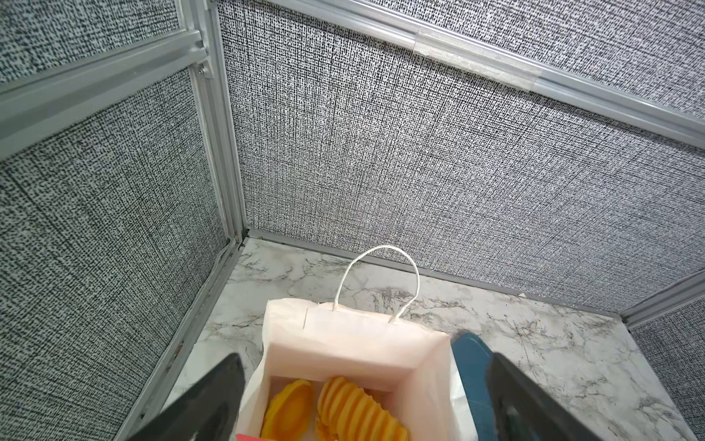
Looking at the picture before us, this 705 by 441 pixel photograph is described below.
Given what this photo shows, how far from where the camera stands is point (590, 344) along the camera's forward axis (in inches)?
25.22

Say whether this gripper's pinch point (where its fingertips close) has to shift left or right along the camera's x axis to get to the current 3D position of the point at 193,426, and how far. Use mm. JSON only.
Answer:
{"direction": "left", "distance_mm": 46}

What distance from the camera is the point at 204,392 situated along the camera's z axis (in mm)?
73

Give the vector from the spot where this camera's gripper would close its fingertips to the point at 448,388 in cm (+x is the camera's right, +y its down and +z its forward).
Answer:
(9.6, 11.6, 16.9)

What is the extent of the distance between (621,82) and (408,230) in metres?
0.430

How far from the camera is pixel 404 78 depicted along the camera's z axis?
1.335 feet

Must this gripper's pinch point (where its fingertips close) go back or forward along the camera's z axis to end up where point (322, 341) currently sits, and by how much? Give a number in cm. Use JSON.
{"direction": "forward", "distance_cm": 21.9}

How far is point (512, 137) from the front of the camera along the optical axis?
454 mm

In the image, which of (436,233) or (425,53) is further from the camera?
(436,233)

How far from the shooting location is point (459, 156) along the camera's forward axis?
48.6 centimetres

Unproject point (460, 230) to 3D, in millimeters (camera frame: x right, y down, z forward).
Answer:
(251, 18, 604)

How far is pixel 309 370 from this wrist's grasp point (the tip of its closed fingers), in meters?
0.326

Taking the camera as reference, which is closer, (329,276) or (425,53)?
(425,53)

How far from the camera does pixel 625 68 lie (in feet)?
1.216

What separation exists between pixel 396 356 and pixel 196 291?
18.00 inches

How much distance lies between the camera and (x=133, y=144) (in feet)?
1.035

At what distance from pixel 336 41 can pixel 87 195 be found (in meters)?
0.372

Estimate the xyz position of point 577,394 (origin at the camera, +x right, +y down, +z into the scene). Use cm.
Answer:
(48.7, 35.7, 54.5)

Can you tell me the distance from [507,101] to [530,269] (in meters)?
0.452

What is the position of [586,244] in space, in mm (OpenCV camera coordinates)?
(557, 49, 600)

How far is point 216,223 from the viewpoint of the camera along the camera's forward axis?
564mm

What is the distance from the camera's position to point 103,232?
0.986 ft

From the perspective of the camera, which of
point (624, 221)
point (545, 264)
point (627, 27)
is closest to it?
point (627, 27)

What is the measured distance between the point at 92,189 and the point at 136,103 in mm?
111

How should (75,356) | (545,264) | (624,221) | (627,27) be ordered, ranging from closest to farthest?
(75,356), (627,27), (624,221), (545,264)

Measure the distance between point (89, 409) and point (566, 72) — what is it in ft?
2.666
